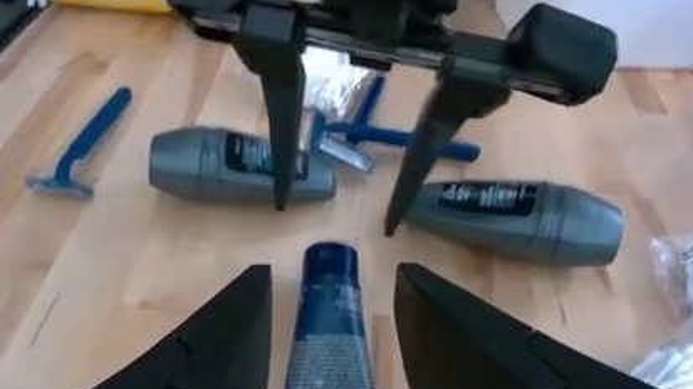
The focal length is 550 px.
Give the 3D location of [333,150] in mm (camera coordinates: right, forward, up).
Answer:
(-9, 352, 28)

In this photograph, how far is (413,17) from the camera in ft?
0.771

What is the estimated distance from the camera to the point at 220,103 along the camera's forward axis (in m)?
0.405

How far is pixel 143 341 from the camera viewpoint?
26.2 centimetres

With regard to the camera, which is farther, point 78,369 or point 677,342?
point 677,342

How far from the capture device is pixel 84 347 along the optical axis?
256mm

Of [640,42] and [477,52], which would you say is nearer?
[477,52]

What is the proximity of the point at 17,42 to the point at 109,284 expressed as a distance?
0.289 m

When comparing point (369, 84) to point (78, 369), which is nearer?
point (78, 369)

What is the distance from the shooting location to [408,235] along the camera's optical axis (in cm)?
32.7

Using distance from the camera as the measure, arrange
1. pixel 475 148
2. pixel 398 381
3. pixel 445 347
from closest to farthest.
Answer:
pixel 445 347 < pixel 398 381 < pixel 475 148

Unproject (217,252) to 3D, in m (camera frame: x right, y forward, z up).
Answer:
(-0.074, 0.305, -0.033)

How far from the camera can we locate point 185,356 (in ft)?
0.218

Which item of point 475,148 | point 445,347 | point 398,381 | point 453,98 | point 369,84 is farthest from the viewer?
point 369,84

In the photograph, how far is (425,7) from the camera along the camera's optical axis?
0.749ft

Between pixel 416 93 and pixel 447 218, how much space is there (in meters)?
0.153

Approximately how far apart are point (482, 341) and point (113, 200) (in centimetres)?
29.9

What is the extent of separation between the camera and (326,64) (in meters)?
0.416

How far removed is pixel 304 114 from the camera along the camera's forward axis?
399mm

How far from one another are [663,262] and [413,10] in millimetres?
197

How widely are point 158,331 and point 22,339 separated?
6.7 cm

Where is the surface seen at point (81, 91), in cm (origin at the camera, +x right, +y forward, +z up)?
(-20.4, 40.2, 8.0)

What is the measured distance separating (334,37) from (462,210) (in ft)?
0.399
